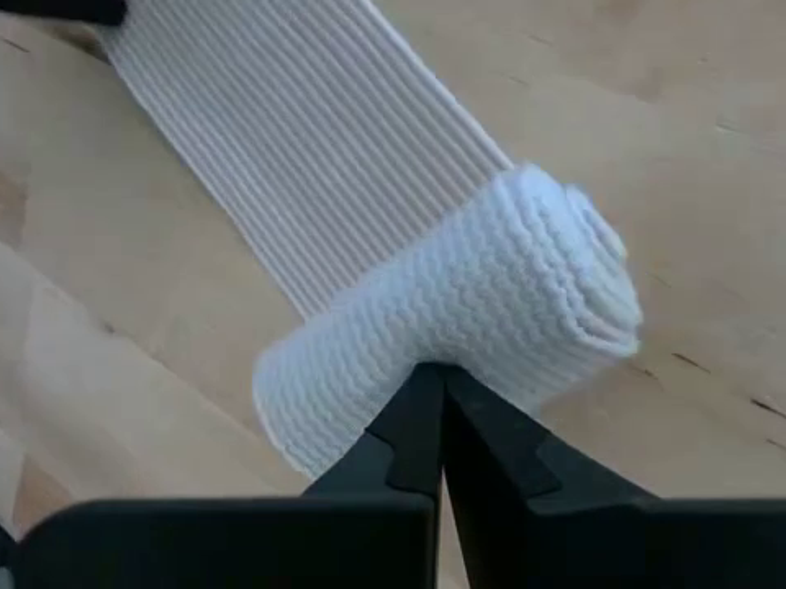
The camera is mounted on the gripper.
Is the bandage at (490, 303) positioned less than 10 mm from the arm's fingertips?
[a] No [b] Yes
[a] No
